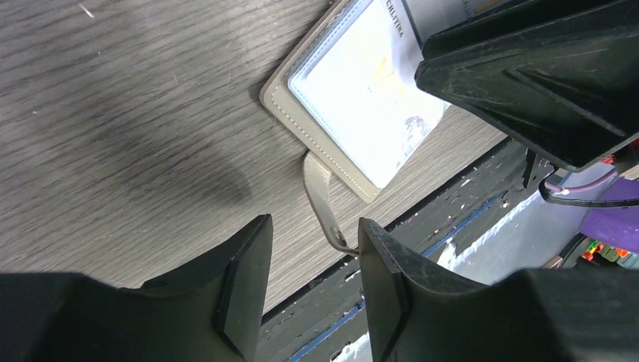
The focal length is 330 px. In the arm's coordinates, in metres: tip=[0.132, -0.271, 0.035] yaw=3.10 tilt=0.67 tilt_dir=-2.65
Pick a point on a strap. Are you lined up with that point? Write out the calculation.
Strap: at (318, 173)
Going straight down, the gripper lands at: (286, 197)
Offset right in the image: about 0.016 m
Offset up in the image: about 0.012 m
Image right, in the arm's axes = (cos(yaw), sin(yaw)) = (cos(3.10), sin(3.10)) = (-0.999, 0.042)
Image up, in the arm's axes = (-sin(yaw), cos(yaw)) = (-0.042, -0.999)
Move = offset right * image right + offset up * image up = 0.016 * (-0.999, 0.042) + 0.012 * (-0.042, -0.999) = (-0.016, -0.011) m
New position = tip + move = (0.132, -0.271) + (-0.016, -0.011) = (0.116, -0.282) m
Distance to move = sqrt((-0.016)^2 + (-0.011)^2) = 0.019 m
Lined up (within 0.02 m)? 0.019 < 0.02, so yes
